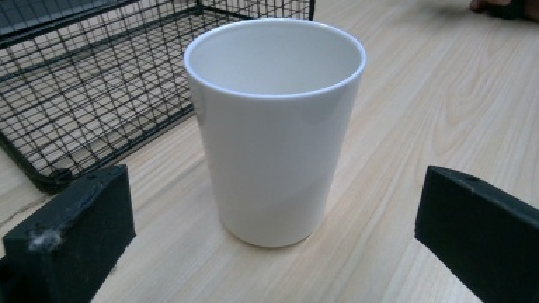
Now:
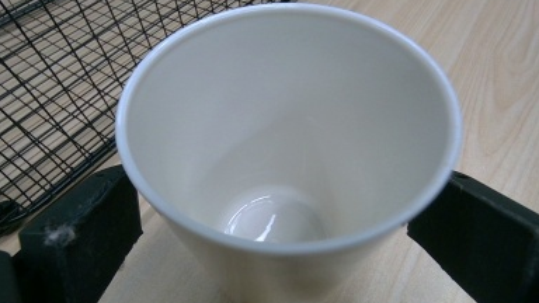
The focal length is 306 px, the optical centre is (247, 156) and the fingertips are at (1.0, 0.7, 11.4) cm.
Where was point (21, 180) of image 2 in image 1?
[74, 153]
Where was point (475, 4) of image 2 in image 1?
[434, 58]
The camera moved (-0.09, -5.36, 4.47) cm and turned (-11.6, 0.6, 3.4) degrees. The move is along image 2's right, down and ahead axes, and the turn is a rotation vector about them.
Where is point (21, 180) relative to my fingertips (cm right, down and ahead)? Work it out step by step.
In image 1: (74, 153)
Lens distortion: small
Without the rotation = (74, 153) rotated by (11.6, -0.6, -3.4) degrees = (65, 101)
Parallax in y = 101 - 180 = -79 px
Pixels from centre = 101 - 156 = -55 px
Depth = (focal length × move down - pixels from centre × move ahead) / parallax = (306 × (-5.36) - (-55) × 4.47) / (-79) = (-1640.16 - (-245.85)) / (-79) = -1394.31 / (-79) = 17.6 cm
Right of the camera = (x - centre x) × depth / focal length = (21 - 247) × 17.6 / 306 = -13.0 cm
Down from the camera = (y - centre y) × depth / focal length = (180 - 156) × 17.6 / 306 = 1.4 cm
Offset = (right, down, depth) - fingertips = (-13.0, 1.4, 17.6) - (1.0, 0.7, 11.4) = (-14.0, 0.7, 6.2) cm
Would the fingertips close on that exact spot? no
